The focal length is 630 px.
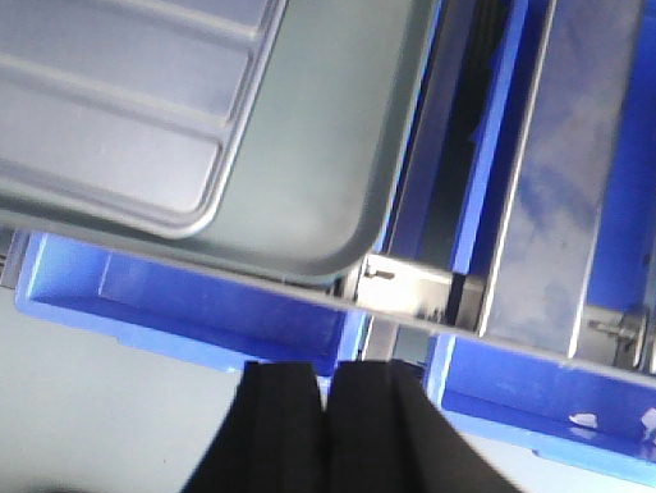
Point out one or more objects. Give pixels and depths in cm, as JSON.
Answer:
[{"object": "grey floor", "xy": [63, 409], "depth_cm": 93.4}]

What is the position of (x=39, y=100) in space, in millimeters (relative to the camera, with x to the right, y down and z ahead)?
(-124, -63, 269)

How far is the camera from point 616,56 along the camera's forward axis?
0.268 metres

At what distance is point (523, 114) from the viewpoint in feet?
0.888

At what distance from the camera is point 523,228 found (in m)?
0.258

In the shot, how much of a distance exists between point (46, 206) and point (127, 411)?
2.422 ft

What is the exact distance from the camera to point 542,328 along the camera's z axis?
249 mm

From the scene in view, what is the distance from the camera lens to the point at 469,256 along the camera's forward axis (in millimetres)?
270

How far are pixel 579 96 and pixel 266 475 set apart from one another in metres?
0.234

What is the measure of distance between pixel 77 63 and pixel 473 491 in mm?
257

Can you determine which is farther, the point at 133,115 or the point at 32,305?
the point at 32,305

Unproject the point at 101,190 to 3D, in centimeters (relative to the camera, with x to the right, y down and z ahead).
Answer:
(-9.5, -2.4, 26.4)

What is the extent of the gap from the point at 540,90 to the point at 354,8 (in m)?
0.090

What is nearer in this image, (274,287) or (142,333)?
(274,287)

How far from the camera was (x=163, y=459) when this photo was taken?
0.895 meters

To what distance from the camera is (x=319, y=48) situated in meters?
0.284

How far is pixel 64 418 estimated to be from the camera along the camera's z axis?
0.923m
